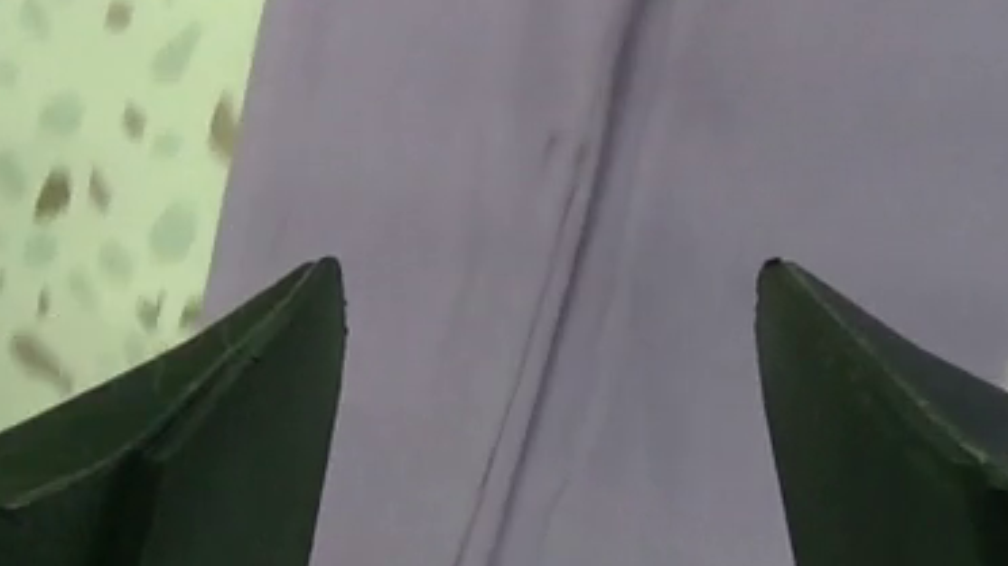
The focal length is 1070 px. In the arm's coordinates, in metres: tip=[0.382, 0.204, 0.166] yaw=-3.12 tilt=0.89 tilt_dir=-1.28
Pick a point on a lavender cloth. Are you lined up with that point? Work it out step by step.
Lavender cloth: pixel (605, 50)
Going straight down, the gripper lands at: (730, 207)
Offset right in the image ≈ -0.035 m
Offset up in the image ≈ 0.043 m
Image right, in the arm's axes = (cos(yaw), sin(yaw)) = (cos(-3.12), sin(-3.12)) = (-1.000, -0.022)
Image up, in the arm's axes = (-sin(yaw), cos(yaw)) = (0.022, -1.000)
Move = offset right · image right + offset up · image up = -0.035 · (-1.000, -0.022) + 0.043 · (0.022, -1.000) = (0.036, -0.042) m
Goal = tip + move = (0.382, 0.204) + (0.036, -0.042) = (0.418, 0.162) m
Distance to move = √(0.036² + (-0.042)²) = 0.055 m
Lined up (within 0.02 m)? 0.055 ≥ 0.02, so no
